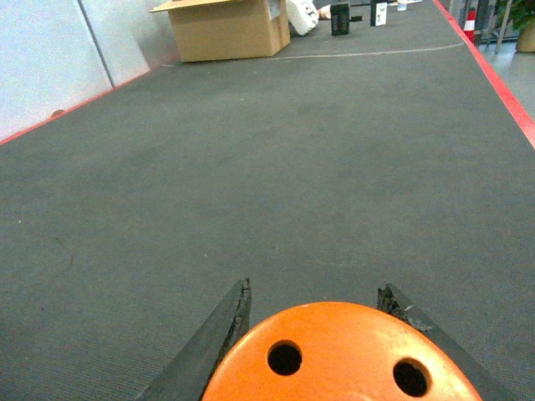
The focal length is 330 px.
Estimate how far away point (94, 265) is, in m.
0.46
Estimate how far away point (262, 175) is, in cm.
59.9
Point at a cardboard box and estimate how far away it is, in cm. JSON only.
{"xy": [196, 18], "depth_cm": 140.9}
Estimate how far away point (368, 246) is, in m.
0.41
